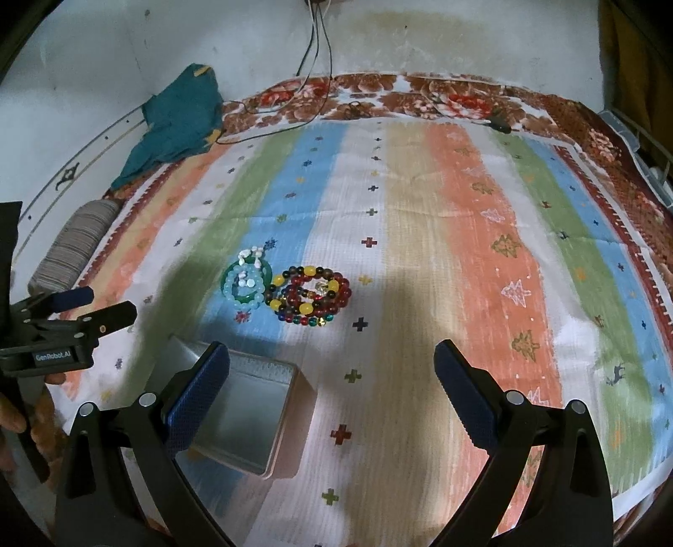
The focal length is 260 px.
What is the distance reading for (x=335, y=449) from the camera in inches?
7.26

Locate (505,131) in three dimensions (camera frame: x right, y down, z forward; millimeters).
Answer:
(466, -397, 516)

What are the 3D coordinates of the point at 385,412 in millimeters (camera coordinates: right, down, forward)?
(44, 120, 202)

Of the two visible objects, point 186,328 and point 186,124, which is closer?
point 186,328

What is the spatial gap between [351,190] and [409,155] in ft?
0.544

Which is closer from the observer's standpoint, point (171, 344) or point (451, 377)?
point (451, 377)

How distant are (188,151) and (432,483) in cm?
98.0

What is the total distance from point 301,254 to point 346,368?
0.535ft

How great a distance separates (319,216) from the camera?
0.380m

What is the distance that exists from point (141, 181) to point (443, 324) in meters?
0.943

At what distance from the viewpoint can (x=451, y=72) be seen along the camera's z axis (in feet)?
2.129

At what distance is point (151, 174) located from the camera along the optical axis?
0.668 meters

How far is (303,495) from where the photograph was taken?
0.156 meters

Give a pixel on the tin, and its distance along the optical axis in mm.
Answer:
(252, 416), 215 mm

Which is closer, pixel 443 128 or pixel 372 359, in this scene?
pixel 372 359

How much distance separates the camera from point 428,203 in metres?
0.362

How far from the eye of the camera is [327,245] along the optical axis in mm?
340

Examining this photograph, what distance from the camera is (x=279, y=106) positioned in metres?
0.756
